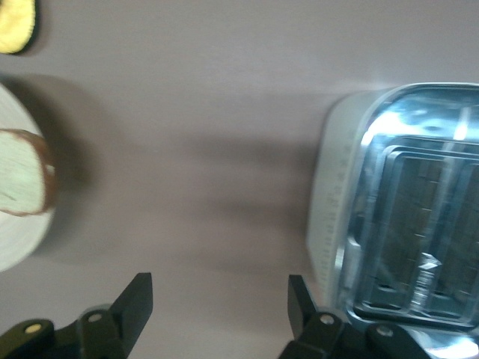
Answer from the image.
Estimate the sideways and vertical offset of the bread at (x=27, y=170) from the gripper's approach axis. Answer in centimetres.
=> Left by 29.4 centimeters, then up by 4.6 centimeters.
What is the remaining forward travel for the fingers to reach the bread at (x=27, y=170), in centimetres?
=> 25.8 centimeters.
